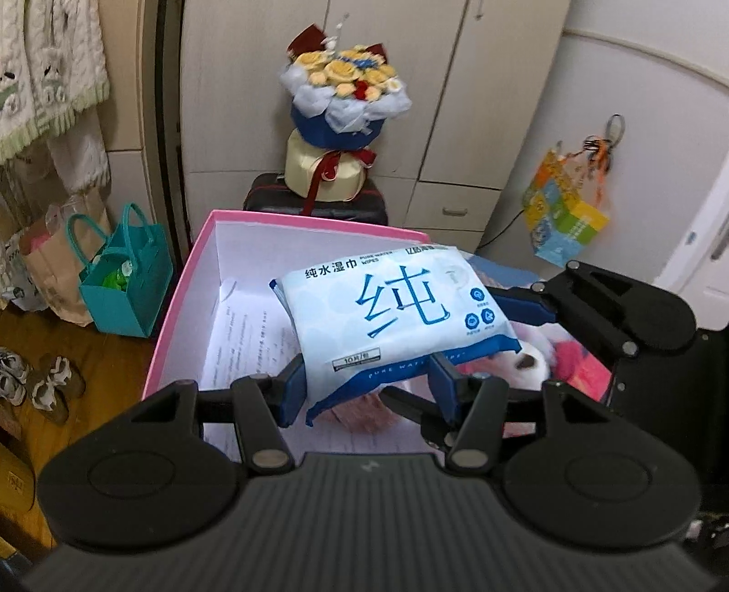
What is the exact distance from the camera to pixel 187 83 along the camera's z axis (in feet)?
2.187

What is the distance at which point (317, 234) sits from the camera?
0.316 metres

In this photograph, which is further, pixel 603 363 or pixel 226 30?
pixel 226 30

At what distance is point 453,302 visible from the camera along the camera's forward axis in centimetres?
16.5

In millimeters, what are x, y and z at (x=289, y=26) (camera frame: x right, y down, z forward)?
(-190, -614, 638)

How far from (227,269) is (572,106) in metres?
1.035

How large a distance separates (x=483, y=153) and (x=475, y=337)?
1018mm

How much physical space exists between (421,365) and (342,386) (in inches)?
1.48

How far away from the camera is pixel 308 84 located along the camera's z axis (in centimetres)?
54.6

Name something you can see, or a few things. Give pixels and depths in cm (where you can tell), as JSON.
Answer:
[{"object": "teal bag", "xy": [123, 283]}, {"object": "open pink box", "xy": [182, 296], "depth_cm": 22.5}, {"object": "flower bouquet", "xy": [346, 87], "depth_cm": 55.6}]

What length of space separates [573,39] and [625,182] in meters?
0.539

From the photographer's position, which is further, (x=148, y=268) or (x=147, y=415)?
(x=148, y=268)

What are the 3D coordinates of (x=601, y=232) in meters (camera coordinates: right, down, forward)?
(0.601, -0.125, 0.723)

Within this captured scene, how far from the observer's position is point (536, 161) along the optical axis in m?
0.993

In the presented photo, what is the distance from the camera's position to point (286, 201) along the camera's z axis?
78.2cm

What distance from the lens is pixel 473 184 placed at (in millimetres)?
1104

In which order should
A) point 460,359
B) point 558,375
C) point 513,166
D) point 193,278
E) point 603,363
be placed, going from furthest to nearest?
point 513,166 > point 558,375 > point 193,278 > point 460,359 > point 603,363

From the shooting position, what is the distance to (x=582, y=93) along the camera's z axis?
2.457 ft
